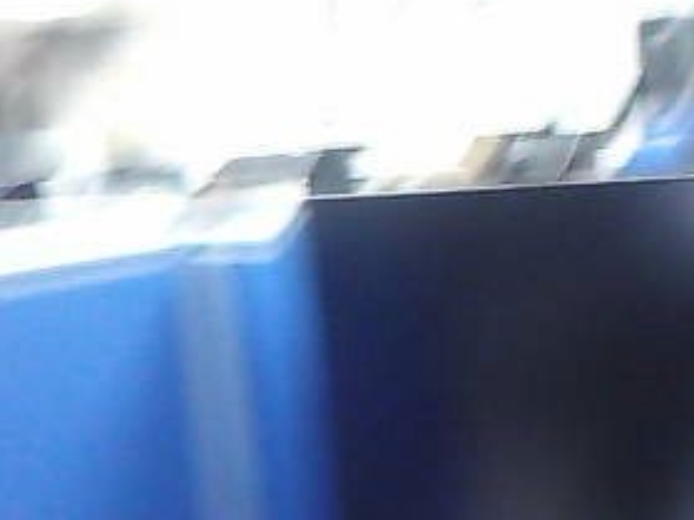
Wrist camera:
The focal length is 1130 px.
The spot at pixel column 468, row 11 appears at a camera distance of 341 cm.
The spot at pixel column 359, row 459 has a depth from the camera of 70 cm.
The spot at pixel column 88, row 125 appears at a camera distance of 352 cm.
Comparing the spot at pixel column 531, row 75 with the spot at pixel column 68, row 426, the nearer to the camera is the spot at pixel column 68, row 426.
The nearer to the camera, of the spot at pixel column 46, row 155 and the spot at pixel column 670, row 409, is the spot at pixel column 670, row 409.
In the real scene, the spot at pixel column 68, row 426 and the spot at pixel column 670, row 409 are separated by 48 cm, point to point.
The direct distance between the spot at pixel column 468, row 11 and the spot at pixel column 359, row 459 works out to 287 cm.
